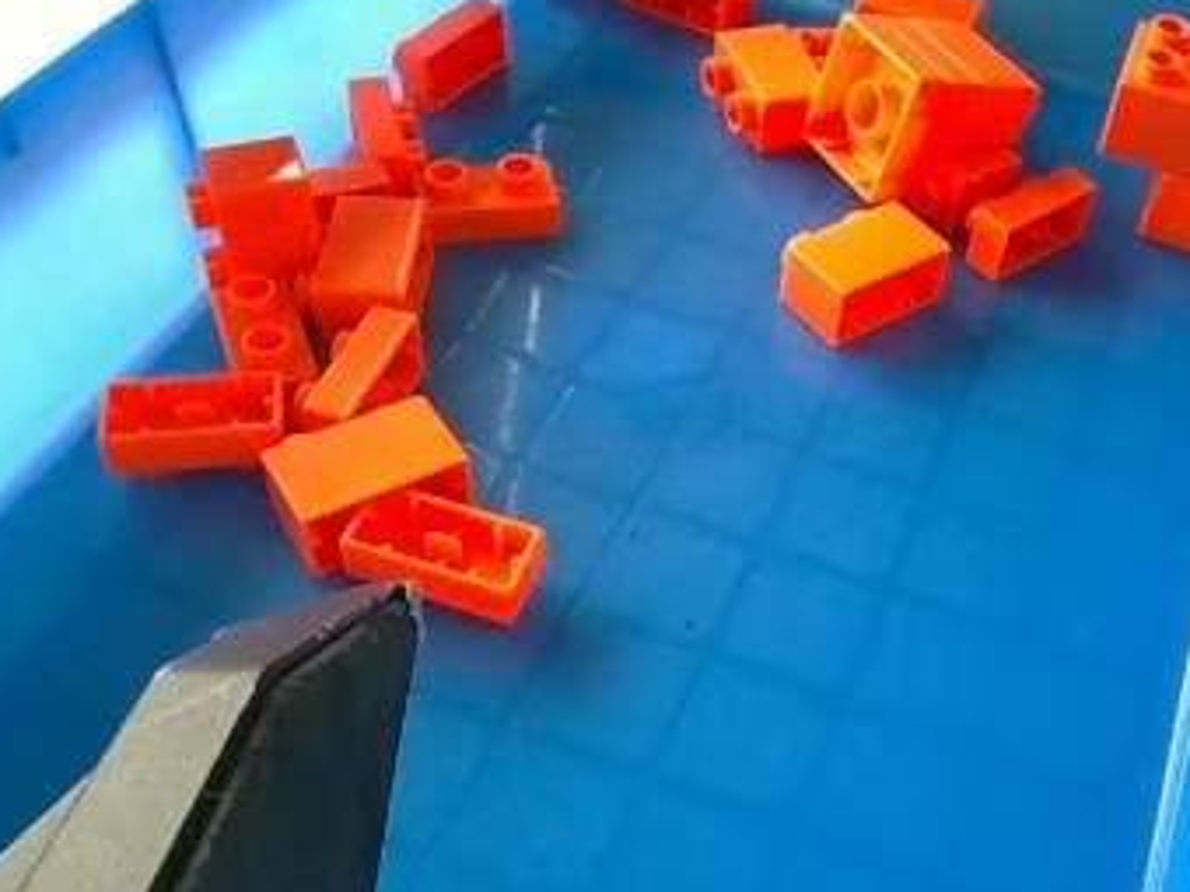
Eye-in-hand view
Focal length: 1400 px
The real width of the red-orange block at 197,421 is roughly 0.6 in.
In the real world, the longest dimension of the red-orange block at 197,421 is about 1.2 in.
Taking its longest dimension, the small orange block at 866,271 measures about 1.3 in.
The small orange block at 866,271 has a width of 0.9 in.
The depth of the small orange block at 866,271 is 10.7 in.
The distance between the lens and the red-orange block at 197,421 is 9.1 in.
